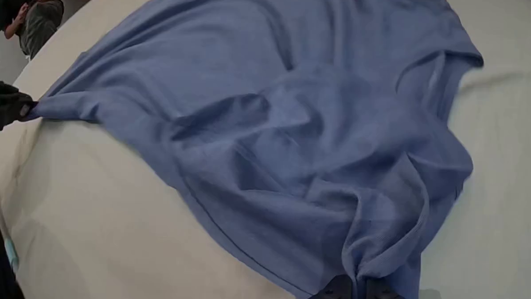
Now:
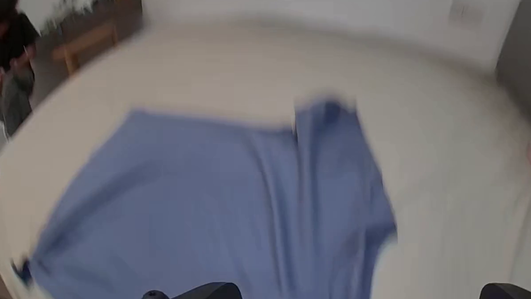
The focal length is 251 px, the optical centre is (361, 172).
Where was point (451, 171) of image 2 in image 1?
out of view
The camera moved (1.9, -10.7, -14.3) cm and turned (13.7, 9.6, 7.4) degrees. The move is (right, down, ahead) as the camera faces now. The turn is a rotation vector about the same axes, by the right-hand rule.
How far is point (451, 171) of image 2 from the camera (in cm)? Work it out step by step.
Match in image 1: out of view, so can't triangulate
Estimated depth: about 54.1 cm
